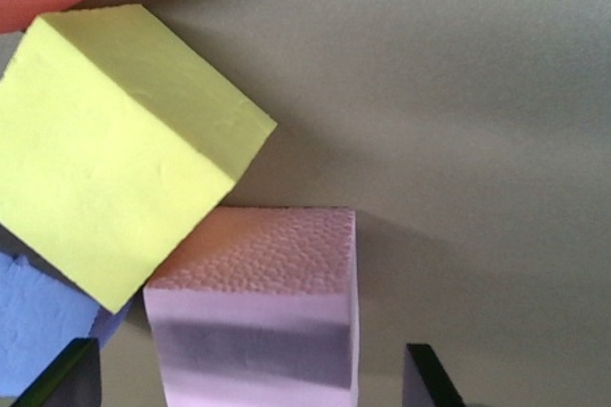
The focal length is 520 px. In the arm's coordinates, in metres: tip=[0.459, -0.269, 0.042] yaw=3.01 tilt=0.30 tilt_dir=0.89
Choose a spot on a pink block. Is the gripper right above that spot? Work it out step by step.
Pink block: at (252, 302)
Where the gripper would land: (252, 369)
Offset right in the image ~ 0.003 m
Offset up in the image ~ 0.032 m
Image right, in the arm's axes = (cos(yaw), sin(yaw)) = (cos(3.01), sin(3.01)) = (-0.991, 0.131)
Image up, in the arm's axes = (-sin(yaw), cos(yaw)) = (-0.131, -0.991)
Move = offset right * image right + offset up * image up = 0.003 * (-0.991, 0.131) + 0.032 * (-0.131, -0.991) = (-0.007, -0.031) m
Goal = tip + move = (0.459, -0.269) + (-0.007, -0.031) = (0.452, -0.300) m
Length of the move = sqrt((-0.007)**2 + (-0.031)**2) = 0.032 m
Lined up (within 0.02 m)? 0.032 >= 0.02, so no
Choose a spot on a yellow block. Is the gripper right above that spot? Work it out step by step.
Yellow block: at (108, 141)
Where the gripper would land: (252, 369)
Offset right in the image ~ -0.032 m
Offset up in the image ~ 0.077 m
Image right, in the arm's axes = (cos(yaw), sin(yaw)) = (cos(3.01), sin(3.01)) = (-0.991, 0.131)
Image up, in the arm's axes = (-sin(yaw), cos(yaw)) = (-0.131, -0.991)
Move = offset right * image right + offset up * image up = -0.032 * (-0.991, 0.131) + 0.077 * (-0.131, -0.991) = (0.022, -0.080) m
Goal = tip + move = (0.459, -0.269) + (0.022, -0.080) = (0.481, -0.349) m
Length of the move = sqrt(0.022**2 + (-0.080)**2) = 0.083 m
Lined up (within 0.02 m)? 0.083 >= 0.02, so no
